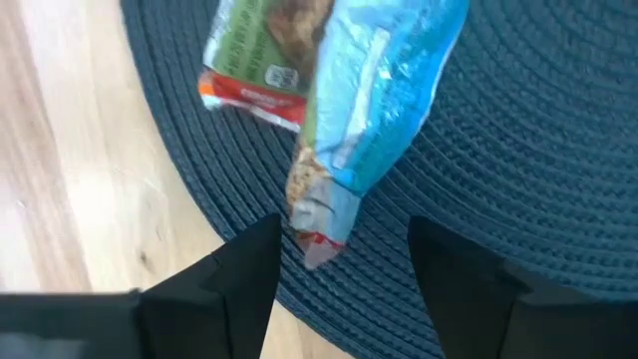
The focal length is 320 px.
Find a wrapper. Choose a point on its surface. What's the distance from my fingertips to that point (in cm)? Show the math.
Where the fingertips would meet: pixel (348, 232), depth: about 10.9 cm
Wrapper: pixel (386, 45), depth: about 9.2 cm
Ahead = object depth - fingertip depth = 9.2 - 10.9 = -1.7 cm
Right of the fingertips: about 0.9 cm
Down from the fingertips: about -5.6 cm
Distance = sqrt(ahead^2 + right^2 + down^2) = sqrt((-1.7)^2 + 0.9^2 + (-5.6)^2) = 5.9 cm
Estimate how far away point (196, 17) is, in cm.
12.1
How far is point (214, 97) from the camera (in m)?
0.109
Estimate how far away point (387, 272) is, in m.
0.127
